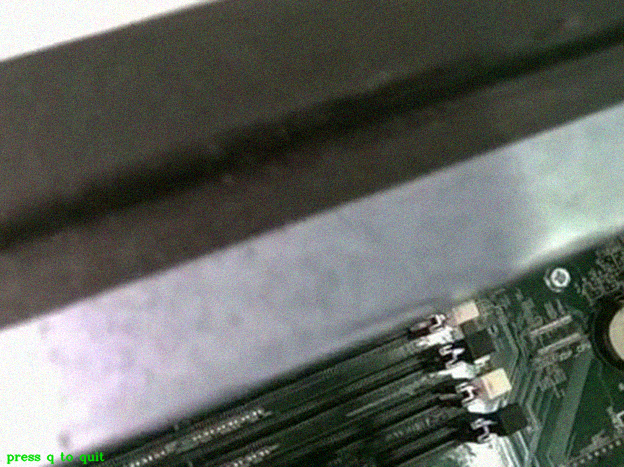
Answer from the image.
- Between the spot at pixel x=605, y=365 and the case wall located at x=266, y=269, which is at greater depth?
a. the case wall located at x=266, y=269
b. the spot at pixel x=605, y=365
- b. the spot at pixel x=605, y=365
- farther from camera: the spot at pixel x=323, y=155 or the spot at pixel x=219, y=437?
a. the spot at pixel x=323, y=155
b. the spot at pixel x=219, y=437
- b. the spot at pixel x=219, y=437
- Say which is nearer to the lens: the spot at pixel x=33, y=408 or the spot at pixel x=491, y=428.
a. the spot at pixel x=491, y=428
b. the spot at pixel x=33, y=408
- b. the spot at pixel x=33, y=408
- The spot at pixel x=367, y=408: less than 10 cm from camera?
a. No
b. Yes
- a. No
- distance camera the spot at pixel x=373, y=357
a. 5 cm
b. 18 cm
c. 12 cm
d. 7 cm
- b. 18 cm
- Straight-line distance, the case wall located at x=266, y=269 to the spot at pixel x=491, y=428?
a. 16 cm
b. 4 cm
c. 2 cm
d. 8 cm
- a. 16 cm
